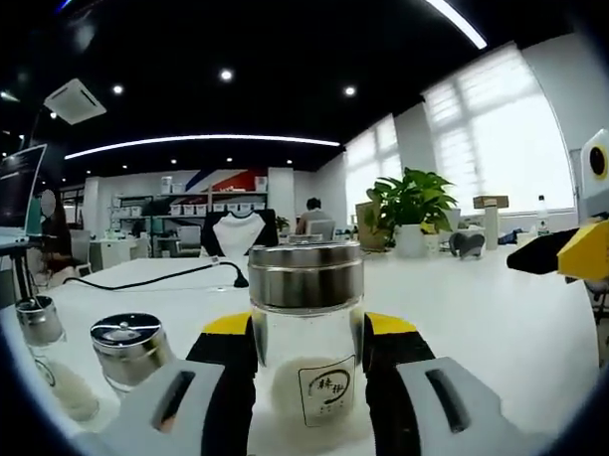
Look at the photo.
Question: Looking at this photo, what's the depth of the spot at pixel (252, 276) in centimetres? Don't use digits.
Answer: Nine centimetres

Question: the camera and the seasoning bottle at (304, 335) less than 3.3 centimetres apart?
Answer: No

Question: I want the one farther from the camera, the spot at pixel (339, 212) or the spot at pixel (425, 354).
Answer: The spot at pixel (339, 212)

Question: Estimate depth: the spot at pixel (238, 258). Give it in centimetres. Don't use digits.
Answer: Ninety-four centimetres

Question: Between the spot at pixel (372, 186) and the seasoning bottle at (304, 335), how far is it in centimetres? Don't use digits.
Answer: Three hundred seventy-one centimetres

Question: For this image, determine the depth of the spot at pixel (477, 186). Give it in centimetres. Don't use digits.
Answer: One hundred sixty-four centimetres

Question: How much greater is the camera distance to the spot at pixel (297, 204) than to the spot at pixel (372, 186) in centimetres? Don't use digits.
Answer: One hundred ninety-seven centimetres

